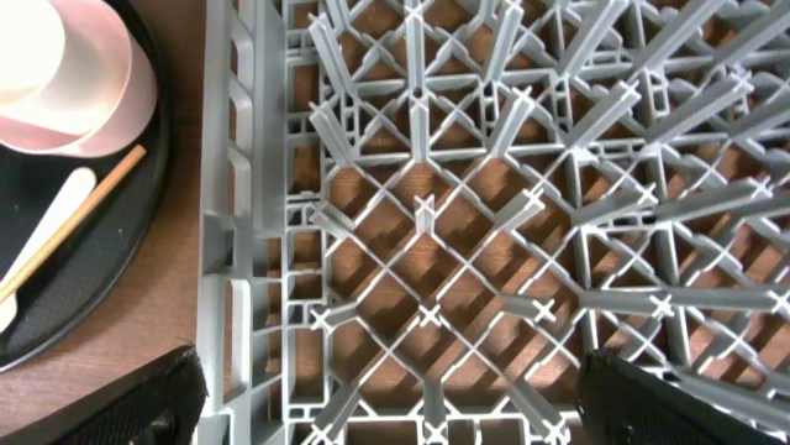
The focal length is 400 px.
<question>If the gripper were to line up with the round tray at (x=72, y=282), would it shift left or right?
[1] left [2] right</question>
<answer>1</answer>
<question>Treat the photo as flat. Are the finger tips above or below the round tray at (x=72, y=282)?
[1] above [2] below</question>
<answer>2</answer>
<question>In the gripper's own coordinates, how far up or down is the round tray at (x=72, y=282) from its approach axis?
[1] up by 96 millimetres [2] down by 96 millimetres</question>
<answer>2</answer>
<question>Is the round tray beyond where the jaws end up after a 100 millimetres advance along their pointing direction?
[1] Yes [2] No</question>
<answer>1</answer>
